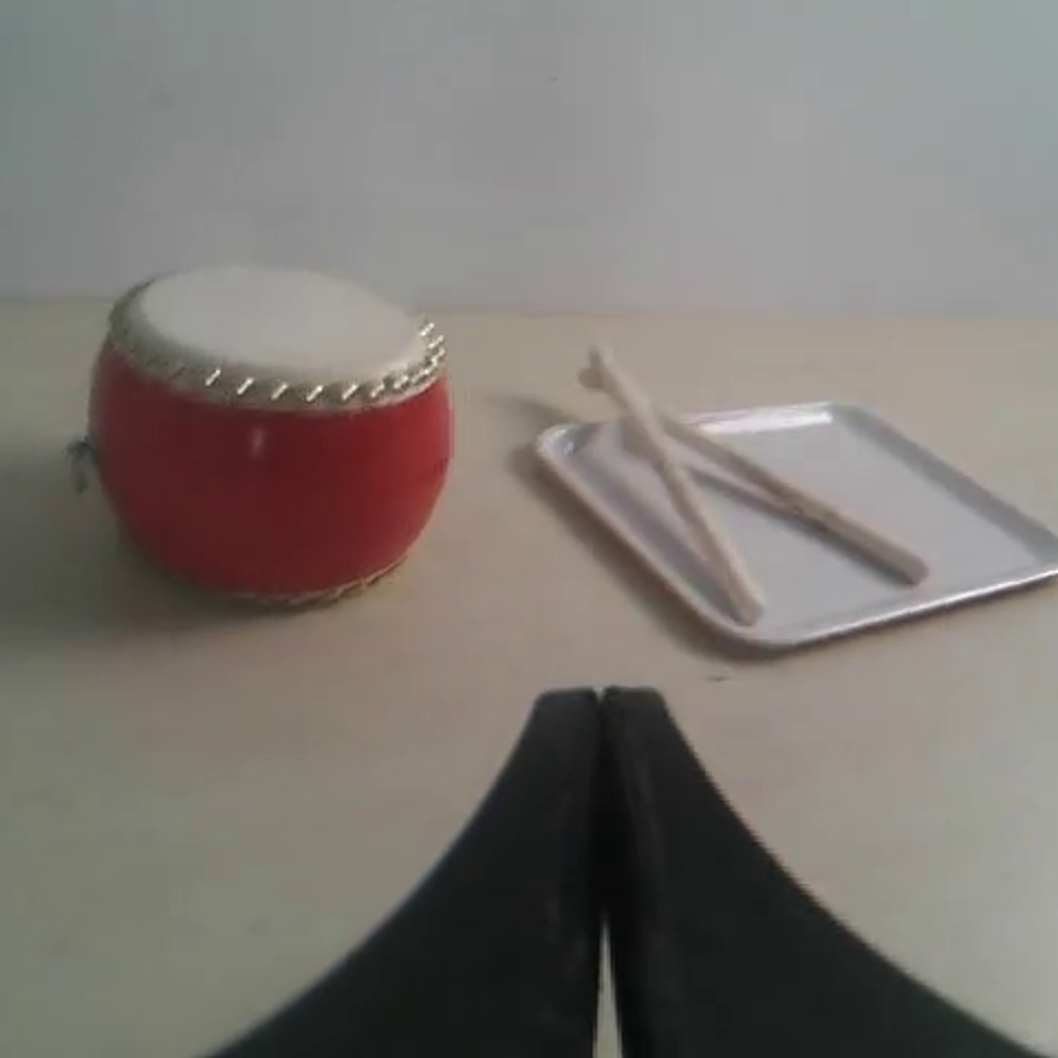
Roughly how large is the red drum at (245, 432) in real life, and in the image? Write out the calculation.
Physical size: about 13.3 cm
Edge pixels: (91, 419), (451, 450)
Size in pixels = sqrt((451 - 91)^2 + (450 - 419)^2) = 361 px
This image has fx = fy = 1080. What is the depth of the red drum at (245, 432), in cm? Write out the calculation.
Distance from the camera = focal length * physical size / size in pixels = 1080 * 13.3 / 361 = 39.8 cm
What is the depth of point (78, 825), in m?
0.324
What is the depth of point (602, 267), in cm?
77.9
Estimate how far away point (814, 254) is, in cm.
85.6
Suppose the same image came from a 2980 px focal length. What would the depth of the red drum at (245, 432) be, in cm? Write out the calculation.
Distance from the camera = focal length * physical size / size in pixels = 2980 * 13.3 / 361 = 109.8 cm
